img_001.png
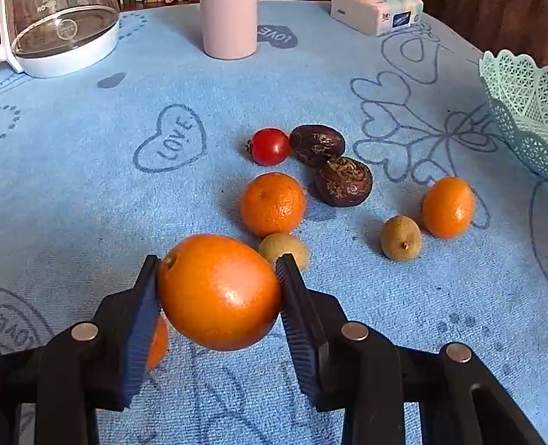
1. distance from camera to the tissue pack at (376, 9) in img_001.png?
40.8 cm.
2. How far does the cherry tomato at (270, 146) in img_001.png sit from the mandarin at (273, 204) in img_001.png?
6.5 cm.
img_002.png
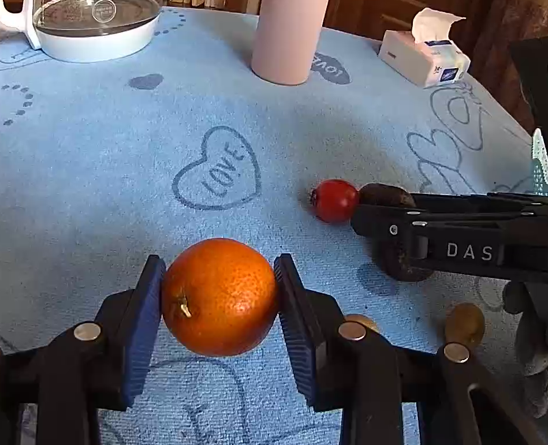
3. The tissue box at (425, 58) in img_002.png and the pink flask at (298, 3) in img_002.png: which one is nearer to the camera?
The pink flask.
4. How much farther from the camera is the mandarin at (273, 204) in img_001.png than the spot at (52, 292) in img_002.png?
5.4 cm.
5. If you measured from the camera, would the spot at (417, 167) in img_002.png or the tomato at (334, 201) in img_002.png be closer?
The tomato at (334, 201) in img_002.png.
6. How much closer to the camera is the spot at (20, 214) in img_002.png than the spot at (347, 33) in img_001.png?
26.6 cm.
